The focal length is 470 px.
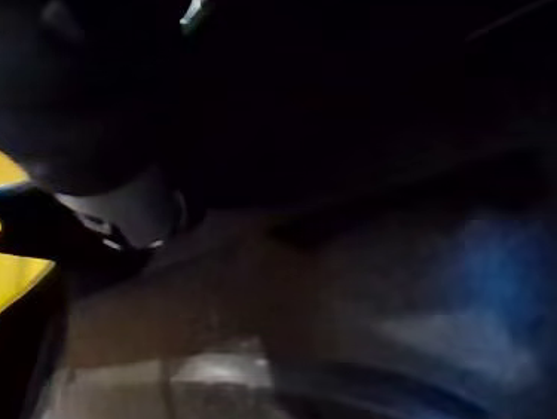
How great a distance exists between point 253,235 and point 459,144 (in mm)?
44

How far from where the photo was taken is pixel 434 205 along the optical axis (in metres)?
0.09

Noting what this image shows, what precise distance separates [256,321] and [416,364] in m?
0.03

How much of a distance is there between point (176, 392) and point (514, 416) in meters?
0.07

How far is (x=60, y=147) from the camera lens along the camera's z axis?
0.233ft

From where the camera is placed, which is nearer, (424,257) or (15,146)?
(15,146)

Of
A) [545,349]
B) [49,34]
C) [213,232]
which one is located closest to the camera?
[49,34]

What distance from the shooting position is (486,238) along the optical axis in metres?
0.09

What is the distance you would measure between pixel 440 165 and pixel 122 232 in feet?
0.21

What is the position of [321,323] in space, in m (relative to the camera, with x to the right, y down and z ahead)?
(0.009, 0.023, 0.096)

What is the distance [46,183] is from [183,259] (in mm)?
41

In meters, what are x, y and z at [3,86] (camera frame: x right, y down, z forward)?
(-0.037, -0.017, 0.062)

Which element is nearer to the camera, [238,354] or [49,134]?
[49,134]

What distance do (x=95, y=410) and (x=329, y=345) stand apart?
0.261 feet

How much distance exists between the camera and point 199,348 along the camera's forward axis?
0.339ft

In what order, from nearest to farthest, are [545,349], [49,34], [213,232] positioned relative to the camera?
[49,34] → [545,349] → [213,232]

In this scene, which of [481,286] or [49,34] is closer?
[49,34]

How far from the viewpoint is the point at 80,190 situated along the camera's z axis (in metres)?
0.08

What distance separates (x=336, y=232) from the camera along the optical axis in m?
0.10

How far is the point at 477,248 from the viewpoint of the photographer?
0.290 feet

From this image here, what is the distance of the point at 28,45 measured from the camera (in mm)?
61

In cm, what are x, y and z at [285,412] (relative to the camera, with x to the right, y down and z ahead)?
(0.1, 4.0, 9.2)

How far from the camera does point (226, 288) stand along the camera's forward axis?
10.4 centimetres
